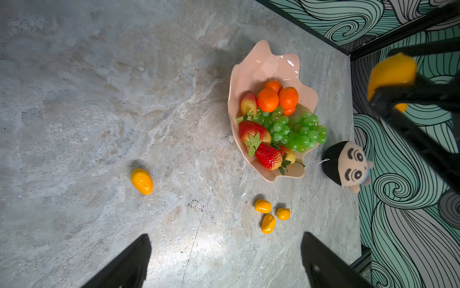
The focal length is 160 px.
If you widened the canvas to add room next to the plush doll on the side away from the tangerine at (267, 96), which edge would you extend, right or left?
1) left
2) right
2)
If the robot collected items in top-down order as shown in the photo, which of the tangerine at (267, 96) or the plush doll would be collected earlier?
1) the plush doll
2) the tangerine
2)
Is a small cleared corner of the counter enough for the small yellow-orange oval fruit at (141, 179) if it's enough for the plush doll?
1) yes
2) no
1)
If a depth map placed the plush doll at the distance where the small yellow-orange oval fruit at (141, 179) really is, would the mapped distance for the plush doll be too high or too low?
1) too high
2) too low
2)
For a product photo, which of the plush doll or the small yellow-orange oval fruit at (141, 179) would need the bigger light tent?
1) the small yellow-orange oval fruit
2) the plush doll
2)
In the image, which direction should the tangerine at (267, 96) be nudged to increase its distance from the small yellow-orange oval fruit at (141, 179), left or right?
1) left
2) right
2)
